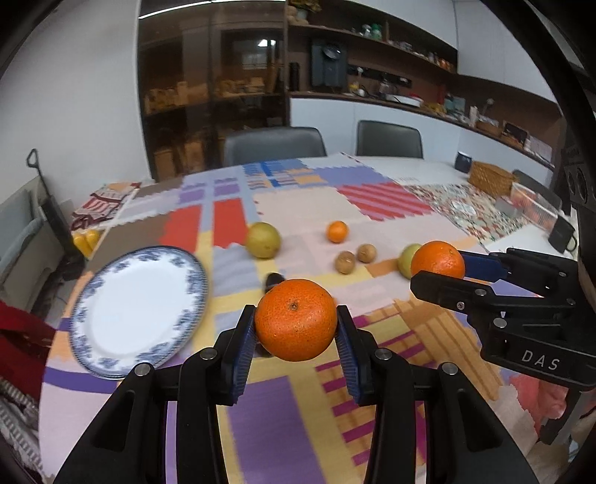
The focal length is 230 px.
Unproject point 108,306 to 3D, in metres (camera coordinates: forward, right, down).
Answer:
(0.222, -0.247, 0.071)

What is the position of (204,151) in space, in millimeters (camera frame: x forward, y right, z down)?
(1207, -549, -615)

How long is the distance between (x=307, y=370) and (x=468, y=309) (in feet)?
0.476

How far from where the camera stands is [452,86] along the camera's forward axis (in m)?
1.423

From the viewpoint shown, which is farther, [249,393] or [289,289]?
[249,393]

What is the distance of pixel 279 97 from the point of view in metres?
1.101

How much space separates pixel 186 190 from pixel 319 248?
40.5cm

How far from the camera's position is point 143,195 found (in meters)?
0.528

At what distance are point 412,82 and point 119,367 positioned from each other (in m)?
2.403

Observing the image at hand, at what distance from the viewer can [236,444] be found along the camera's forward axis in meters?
0.130

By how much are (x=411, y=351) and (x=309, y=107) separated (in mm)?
1228

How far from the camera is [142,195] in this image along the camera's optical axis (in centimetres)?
52.8

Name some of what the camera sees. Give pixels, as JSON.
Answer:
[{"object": "wicker basket", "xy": [492, 178]}]

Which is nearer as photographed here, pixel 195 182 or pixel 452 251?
pixel 452 251

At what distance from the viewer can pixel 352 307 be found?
0.806 ft

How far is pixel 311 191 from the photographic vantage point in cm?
49.8

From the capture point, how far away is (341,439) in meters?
0.135

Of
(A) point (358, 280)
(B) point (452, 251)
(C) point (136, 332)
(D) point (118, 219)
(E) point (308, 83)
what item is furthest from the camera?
(E) point (308, 83)
